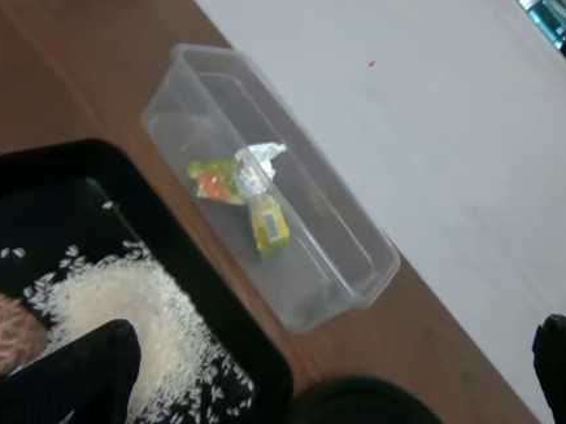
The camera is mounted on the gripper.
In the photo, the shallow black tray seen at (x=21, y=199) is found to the left of the gripper.
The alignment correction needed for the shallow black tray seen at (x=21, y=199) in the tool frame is 24cm to the left and 7cm down.
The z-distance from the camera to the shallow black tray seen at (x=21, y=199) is 32cm.
